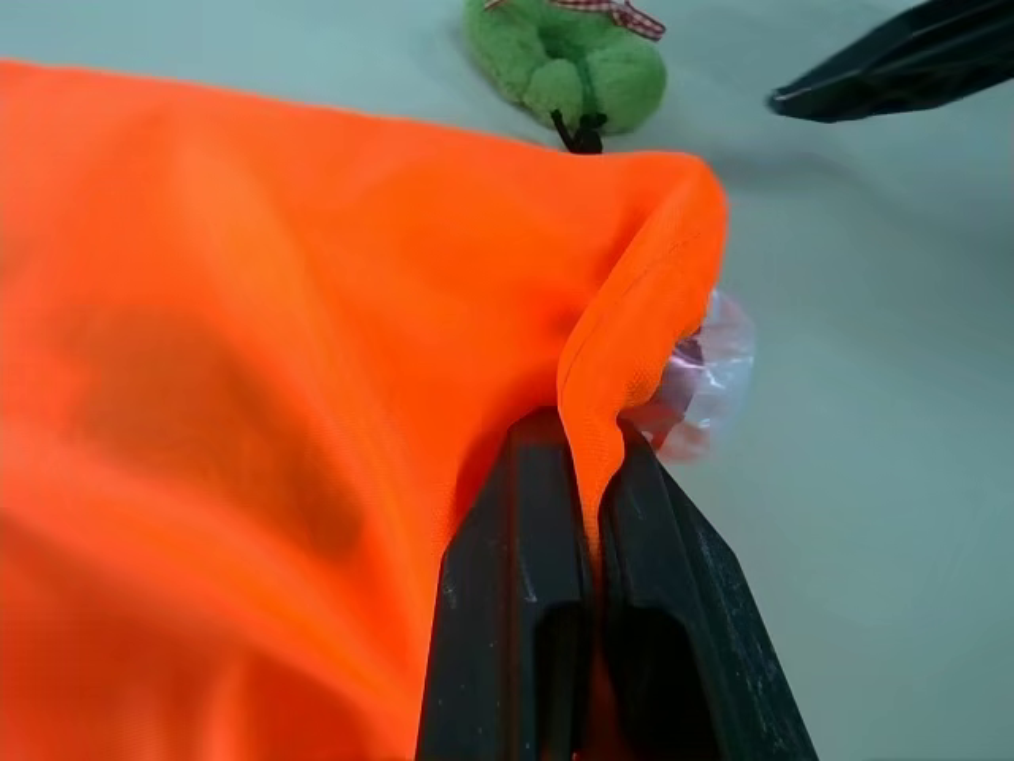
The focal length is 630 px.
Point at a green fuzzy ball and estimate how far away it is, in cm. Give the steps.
Pixel: (555, 59)
Opposite edges: (474, 55), (666, 76)
Size in the image = sqrt((666 - 474)^2 + (76 - 55)^2) = 193 px
Physical size ≈ 7.1 cm
Distance = focal length * physical size / size in the image = 630 * 7.1 / 193 = 23.2 cm
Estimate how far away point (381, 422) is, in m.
0.096
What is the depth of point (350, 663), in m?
0.090
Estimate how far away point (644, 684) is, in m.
0.062
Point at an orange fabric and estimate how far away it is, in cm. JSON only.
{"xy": [184, 432], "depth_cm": 10.6}
